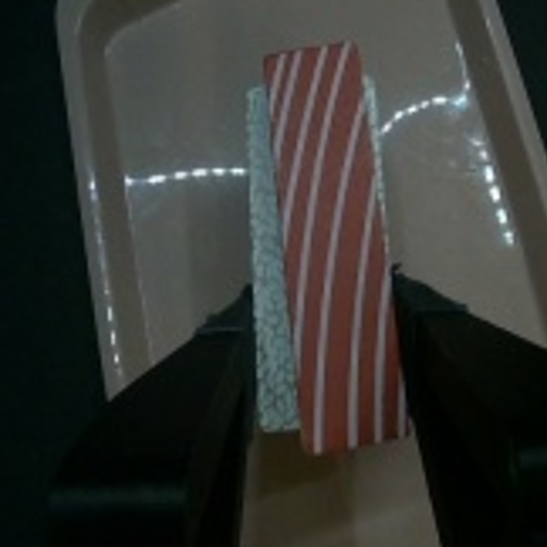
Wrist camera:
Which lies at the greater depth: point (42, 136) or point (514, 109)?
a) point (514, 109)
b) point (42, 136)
b
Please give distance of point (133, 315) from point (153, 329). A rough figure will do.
8 millimetres
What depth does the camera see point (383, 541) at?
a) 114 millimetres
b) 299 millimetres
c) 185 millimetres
c
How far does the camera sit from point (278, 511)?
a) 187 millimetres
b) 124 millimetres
a
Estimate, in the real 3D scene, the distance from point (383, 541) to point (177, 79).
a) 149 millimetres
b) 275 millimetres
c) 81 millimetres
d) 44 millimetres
a
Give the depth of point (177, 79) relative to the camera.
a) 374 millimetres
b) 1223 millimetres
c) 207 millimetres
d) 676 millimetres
c
